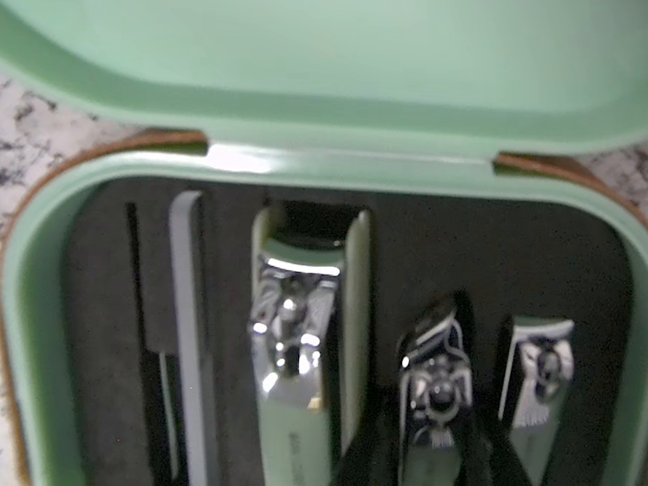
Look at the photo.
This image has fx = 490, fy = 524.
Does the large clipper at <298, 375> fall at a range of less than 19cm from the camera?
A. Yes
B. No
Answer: A
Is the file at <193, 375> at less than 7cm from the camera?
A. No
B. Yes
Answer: A
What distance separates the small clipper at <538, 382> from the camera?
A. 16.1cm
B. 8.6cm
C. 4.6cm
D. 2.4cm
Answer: B
